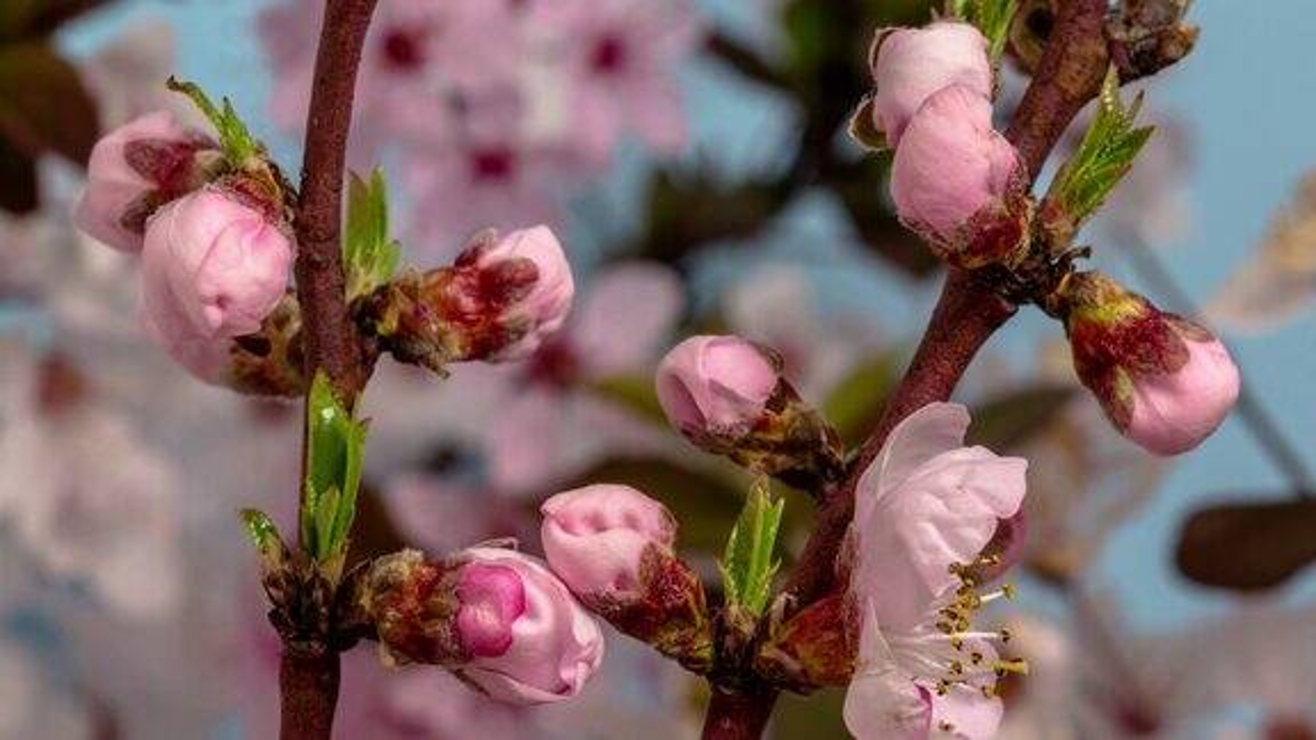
What distance separates the flower petal at (x=933, y=528) from the camera? 10.4 inches
Of the green leaf at (x=330, y=473) and pixel (x=1212, y=519), which one is farther from the camera? Pixel (x=1212, y=519)
What's the camera's distance to the unopened bud at (x=485, y=622)? 10.5 inches
the camera and pixel (x=325, y=441) less than 20 inches apart? (yes/no) Yes
